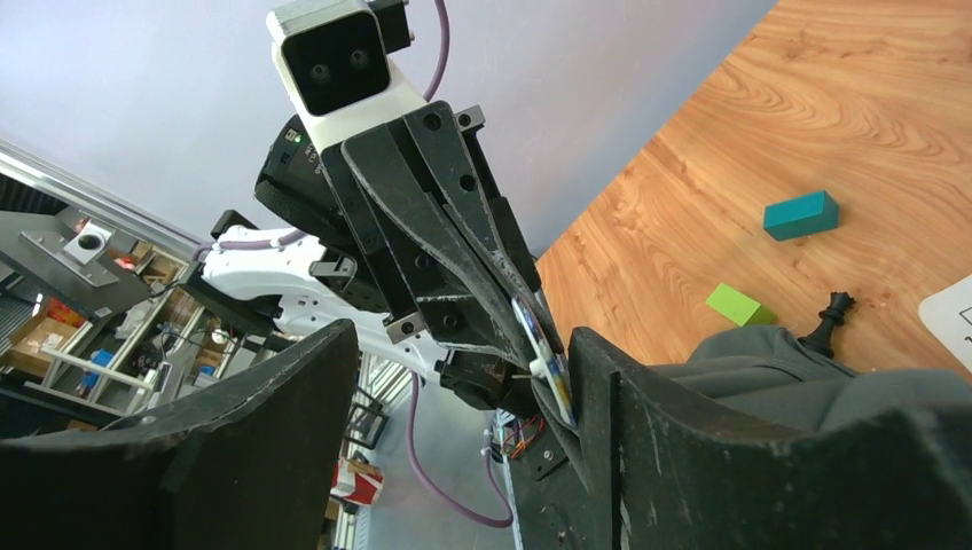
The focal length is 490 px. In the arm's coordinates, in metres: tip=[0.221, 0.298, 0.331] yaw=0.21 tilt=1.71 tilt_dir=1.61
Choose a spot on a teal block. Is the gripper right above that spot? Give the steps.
Teal block: pixel (801, 217)
Spot straight below the gripper: (526, 369)
Error right in the picture ≈ 0.091 m
Error up in the picture ≈ 0.250 m
Picture right, in the arm's axes = (cos(yaw), sin(yaw)) = (cos(0.21), sin(0.21)) = (0.978, 0.208)
Picture up, in the arm's axes = (-sin(yaw), cos(yaw)) = (-0.208, 0.978)
Move = error right × picture right + error up × picture up = 0.091 × (0.978, 0.208) + 0.250 × (-0.208, 0.978) = (0.037, 0.263) m
New position = tip + move = (0.221, 0.298) + (0.037, 0.263) = (0.258, 0.561) m
Distance to move = √(0.037² + 0.263²) = 0.266 m
Lined up (within 0.02 m)? 0.266 ≥ 0.02, so no
